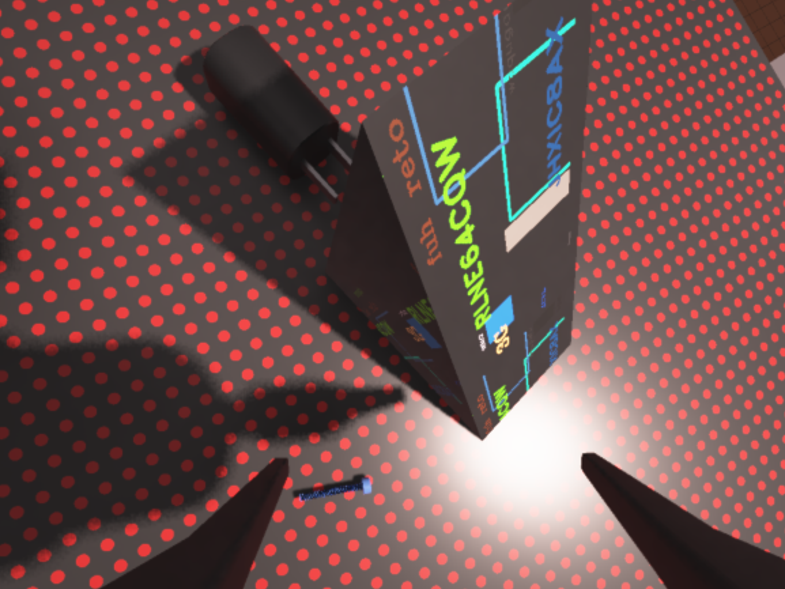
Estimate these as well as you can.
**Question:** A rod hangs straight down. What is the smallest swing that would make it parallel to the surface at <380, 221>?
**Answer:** Approx. 0 deg

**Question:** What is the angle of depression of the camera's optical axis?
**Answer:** Approx. 75 deg

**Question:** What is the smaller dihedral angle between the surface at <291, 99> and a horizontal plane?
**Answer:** Approx. 2 deg

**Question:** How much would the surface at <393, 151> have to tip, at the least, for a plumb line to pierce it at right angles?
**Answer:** Approx. 50 deg

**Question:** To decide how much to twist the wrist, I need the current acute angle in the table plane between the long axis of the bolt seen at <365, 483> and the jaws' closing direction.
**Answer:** Approx. 6 deg

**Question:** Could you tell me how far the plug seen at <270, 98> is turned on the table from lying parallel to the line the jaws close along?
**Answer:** Approx. 47 deg

